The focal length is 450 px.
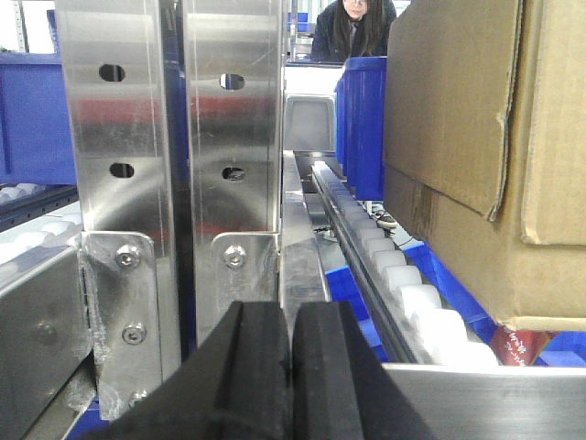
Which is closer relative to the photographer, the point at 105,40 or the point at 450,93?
the point at 105,40

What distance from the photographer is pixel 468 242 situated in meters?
0.283

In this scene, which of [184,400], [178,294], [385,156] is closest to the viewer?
[184,400]

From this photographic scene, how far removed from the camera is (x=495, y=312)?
250mm

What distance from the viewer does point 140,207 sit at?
24.0 cm

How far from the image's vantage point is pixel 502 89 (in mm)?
236

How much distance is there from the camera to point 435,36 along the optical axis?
0.341 meters

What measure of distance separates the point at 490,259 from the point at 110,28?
23.1 centimetres

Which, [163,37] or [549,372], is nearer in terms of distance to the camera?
[549,372]

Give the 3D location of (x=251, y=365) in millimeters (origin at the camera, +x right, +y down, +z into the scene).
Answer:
(-6, 30, 82)

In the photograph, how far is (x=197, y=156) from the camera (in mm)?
237

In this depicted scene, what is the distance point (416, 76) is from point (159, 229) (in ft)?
0.873

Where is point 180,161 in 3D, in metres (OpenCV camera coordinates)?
(-0.059, -0.022, 0.262)

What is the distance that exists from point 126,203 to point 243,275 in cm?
7.7

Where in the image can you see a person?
(353, 28)

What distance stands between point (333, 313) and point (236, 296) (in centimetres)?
16.3

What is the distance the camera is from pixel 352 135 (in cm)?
57.5

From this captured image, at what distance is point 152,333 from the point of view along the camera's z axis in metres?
0.273

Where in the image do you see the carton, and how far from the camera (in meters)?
(467,137), 0.276 meters
